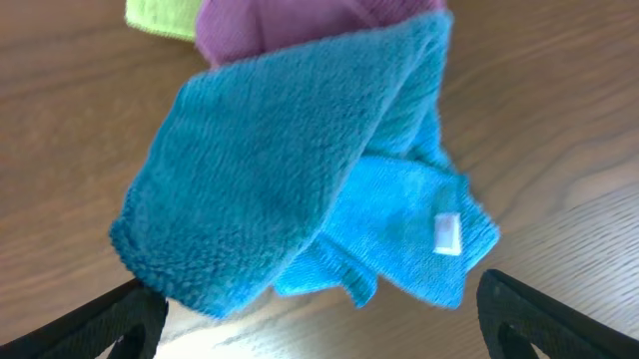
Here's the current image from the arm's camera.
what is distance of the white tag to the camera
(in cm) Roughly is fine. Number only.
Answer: 19
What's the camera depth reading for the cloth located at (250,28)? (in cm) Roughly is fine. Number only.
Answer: 17
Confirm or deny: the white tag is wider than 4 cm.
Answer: No
